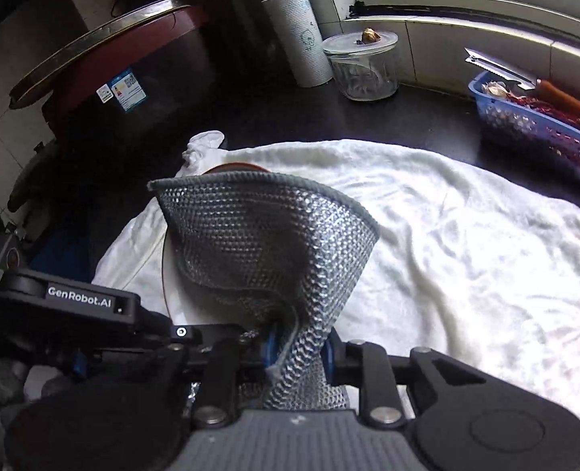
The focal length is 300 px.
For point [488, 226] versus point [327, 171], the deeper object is point [327, 171].
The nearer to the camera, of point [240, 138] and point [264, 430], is point [264, 430].
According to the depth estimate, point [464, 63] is 29 centimeters from the camera.
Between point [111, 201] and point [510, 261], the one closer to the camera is point [510, 261].
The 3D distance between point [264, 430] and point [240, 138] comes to 41 centimeters.
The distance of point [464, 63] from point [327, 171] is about 24 centimeters.
